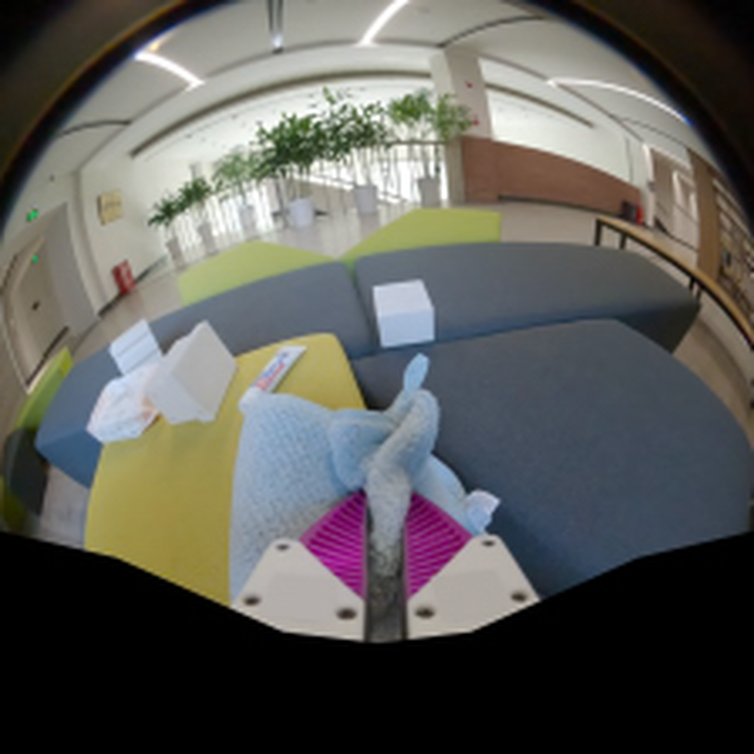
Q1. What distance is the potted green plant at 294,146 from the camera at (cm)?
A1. 272.2 cm.

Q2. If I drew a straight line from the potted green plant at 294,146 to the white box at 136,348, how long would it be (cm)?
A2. 368.2 cm.

